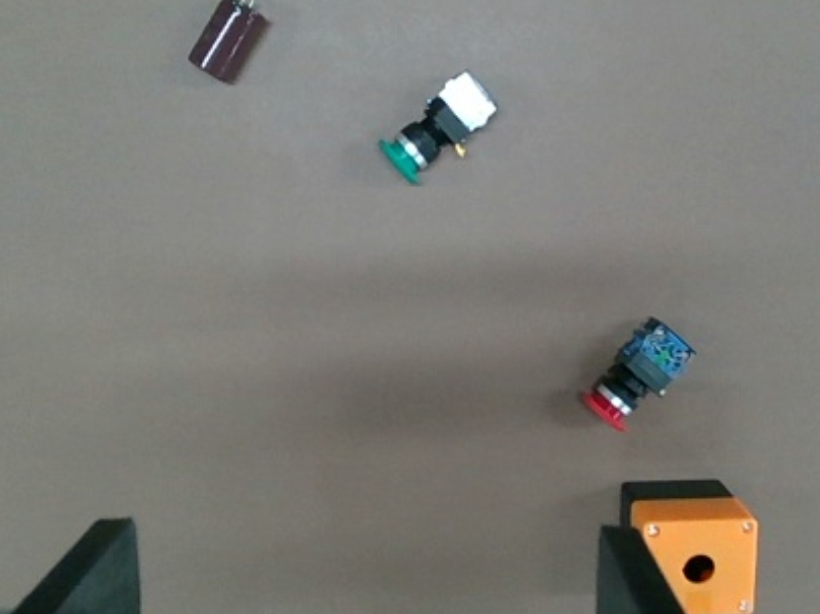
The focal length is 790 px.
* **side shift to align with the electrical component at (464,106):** right by 39 millimetres
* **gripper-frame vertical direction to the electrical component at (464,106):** up
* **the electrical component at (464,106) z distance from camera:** 513 millimetres
